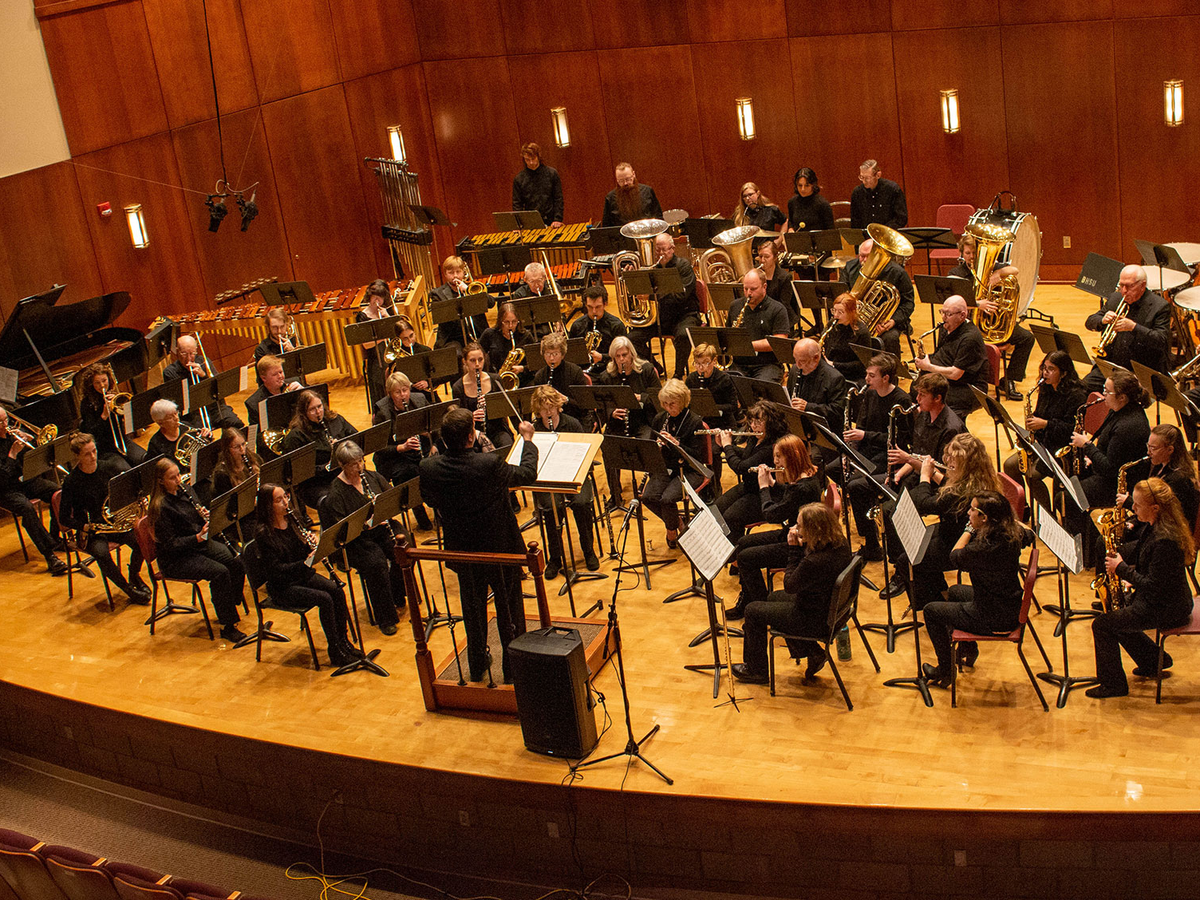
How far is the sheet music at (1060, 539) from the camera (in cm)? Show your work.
Endpoints: (1038, 517), (1083, 568)
Actual span ~ 30.8 cm
Apparent span = sqrt((1083 - 1038)**2 + (568 - 517)**2) = 68 px
Focal length ~ 1340 px
Depth = focal length * actual span / apparent span = 1340 * 30.8 / 68 = 606.9 cm
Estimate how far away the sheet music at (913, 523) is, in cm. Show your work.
Endpoints: (899, 497), (923, 557)
Actual span ~ 30.8 cm
Apparent span = sqrt((923 - 899)**2 + (557 - 497)**2) = 65 px
Depth = focal length * actual span / apparent span = 1340 * 30.8 / 65 = 635.0 cm
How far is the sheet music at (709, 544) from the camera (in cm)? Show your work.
Endpoints: (721, 517), (690, 559)
Actual span ~ 25.5 cm
Apparent span = sqrt((721 - 690)**2 + (559 - 517)**2) = 52 px
Depth = focal length * actual span / apparent span = 1340 * 25.5 / 52 = 657.1 cm
